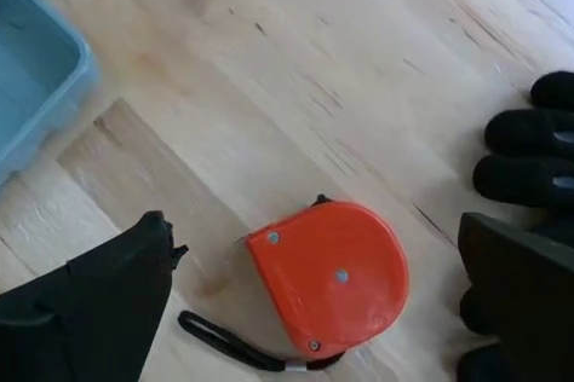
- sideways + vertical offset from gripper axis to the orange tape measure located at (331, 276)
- 0.8 centimeters to the right; 4.3 centimeters down.
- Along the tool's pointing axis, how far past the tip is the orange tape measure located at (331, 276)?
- 4.0 centimeters.
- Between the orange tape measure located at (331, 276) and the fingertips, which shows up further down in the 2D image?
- The orange tape measure located at (331, 276).
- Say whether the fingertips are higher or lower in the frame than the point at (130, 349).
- Higher.
